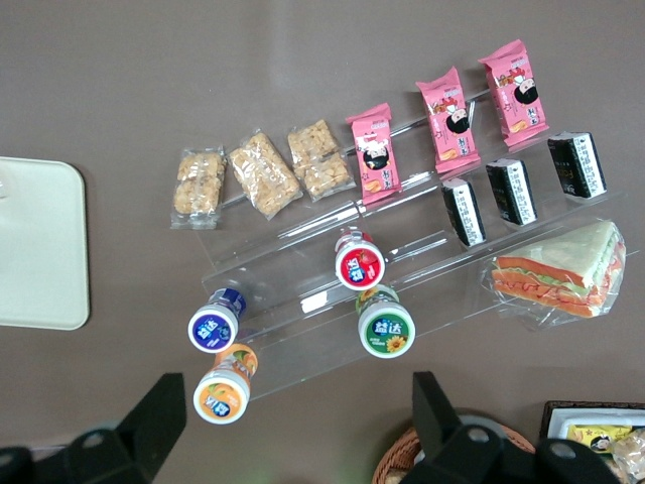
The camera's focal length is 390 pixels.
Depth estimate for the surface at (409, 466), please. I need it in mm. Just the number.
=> 650
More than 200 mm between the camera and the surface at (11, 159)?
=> Yes.
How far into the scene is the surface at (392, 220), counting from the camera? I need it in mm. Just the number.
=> 592
